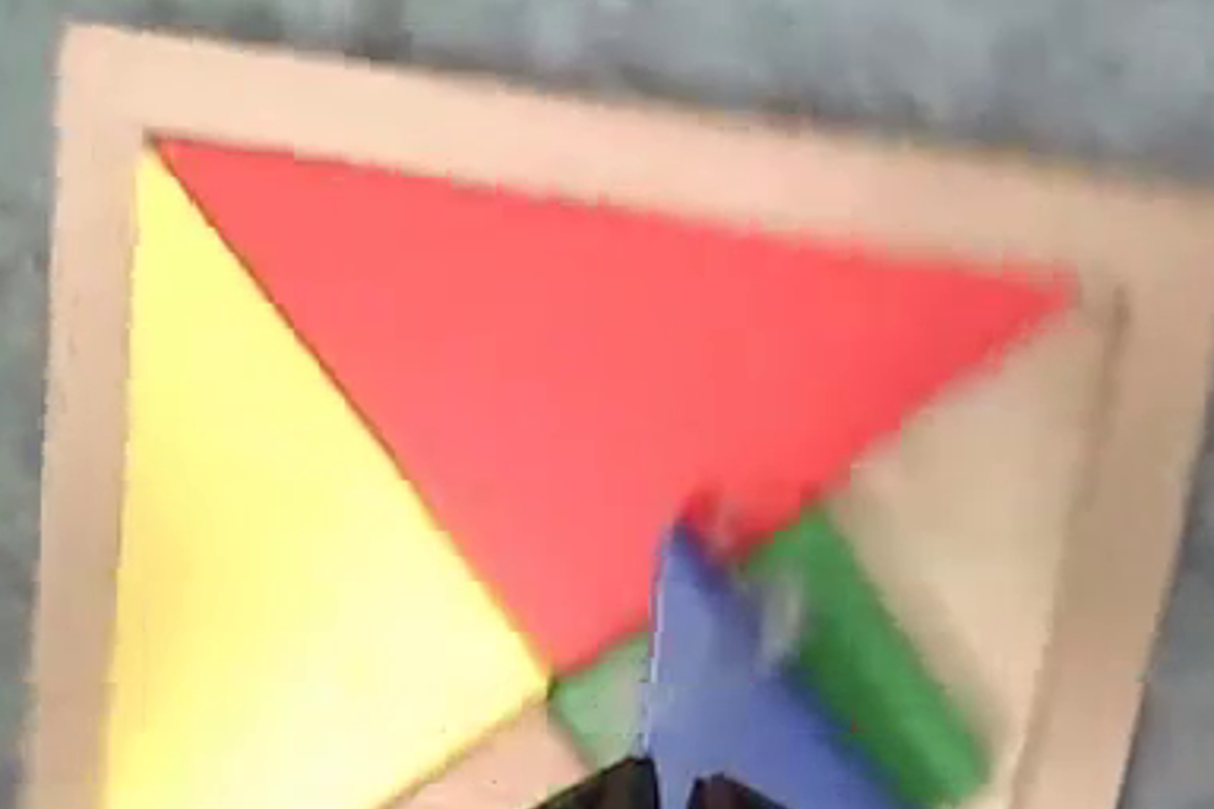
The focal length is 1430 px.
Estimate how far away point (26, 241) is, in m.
0.166
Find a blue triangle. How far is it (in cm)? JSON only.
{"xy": [725, 709], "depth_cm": 15.4}
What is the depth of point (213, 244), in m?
0.153
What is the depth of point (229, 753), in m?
0.167
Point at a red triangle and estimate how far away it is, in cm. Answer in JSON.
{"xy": [576, 374], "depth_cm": 15.2}
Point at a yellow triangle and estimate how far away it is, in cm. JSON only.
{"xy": [311, 646], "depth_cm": 16.3}
